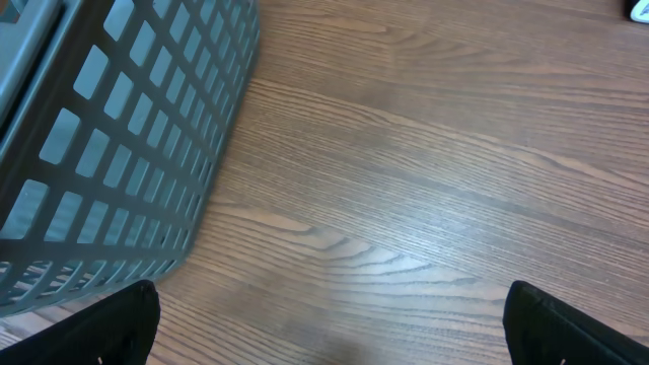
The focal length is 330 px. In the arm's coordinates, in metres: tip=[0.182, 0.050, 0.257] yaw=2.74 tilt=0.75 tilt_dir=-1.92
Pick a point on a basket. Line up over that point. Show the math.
Basket: pixel (125, 70)
Spot straight below the gripper: (335, 287)
Offset right in the image ≈ -0.116 m
Offset up in the image ≈ 0.118 m
Image right, in the arm's axes = (cos(yaw), sin(yaw)) = (cos(2.74), sin(2.74)) = (-0.920, 0.391)
Image up, in the arm's axes = (-sin(yaw), cos(yaw)) = (-0.391, -0.920)
Move = offset right * image right + offset up * image up = -0.116 * (-0.920, 0.391) + 0.118 * (-0.391, -0.920) = (0.061, -0.154) m
Goal = tip + move = (0.182, 0.050) + (0.061, -0.154) = (0.243, -0.104) m
Length of the move = sqrt(0.061^2 + (-0.154)^2) = 0.166 m
Already lined up (within 0.02 m)? 0.166 >= 0.02, so no
